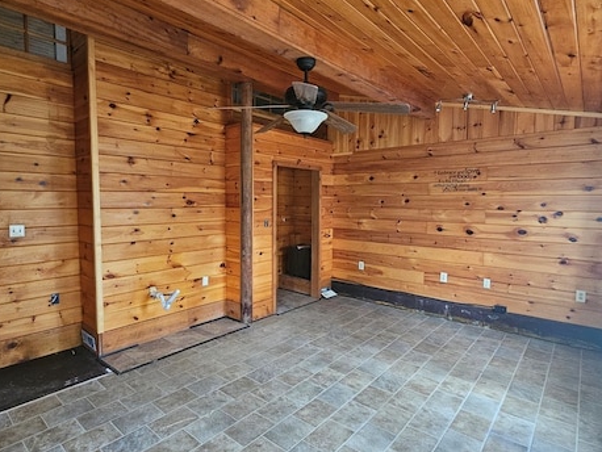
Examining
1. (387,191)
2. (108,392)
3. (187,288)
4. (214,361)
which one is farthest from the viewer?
(387,191)

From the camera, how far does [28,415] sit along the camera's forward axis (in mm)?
2325

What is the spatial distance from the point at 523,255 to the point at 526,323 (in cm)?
76

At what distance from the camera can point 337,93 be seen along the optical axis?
5.14 meters

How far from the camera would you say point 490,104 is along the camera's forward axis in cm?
367

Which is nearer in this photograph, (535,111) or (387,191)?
(535,111)

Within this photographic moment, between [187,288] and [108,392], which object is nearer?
[108,392]

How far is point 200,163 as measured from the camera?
3972 millimetres

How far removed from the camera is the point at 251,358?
3268mm

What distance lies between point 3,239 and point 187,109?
2081mm

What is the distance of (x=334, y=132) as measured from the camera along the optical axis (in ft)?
17.9

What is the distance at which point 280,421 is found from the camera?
2360 mm

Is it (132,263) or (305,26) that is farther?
(132,263)

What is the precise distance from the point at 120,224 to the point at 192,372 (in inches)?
60.2

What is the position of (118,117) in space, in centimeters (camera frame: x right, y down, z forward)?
(-170, -101, 323)

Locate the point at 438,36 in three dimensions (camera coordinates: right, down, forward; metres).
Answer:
(0.77, -1.07, 2.03)

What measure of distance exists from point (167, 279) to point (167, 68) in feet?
7.20

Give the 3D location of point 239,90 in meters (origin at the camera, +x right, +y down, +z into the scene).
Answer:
(-0.72, -1.58, 4.06)

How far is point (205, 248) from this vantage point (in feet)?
13.5

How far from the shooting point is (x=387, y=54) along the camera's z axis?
249cm

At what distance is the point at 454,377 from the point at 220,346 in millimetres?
2146

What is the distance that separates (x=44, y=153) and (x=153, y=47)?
1.40 meters

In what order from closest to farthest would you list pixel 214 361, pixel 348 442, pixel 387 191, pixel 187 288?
1. pixel 348 442
2. pixel 214 361
3. pixel 187 288
4. pixel 387 191
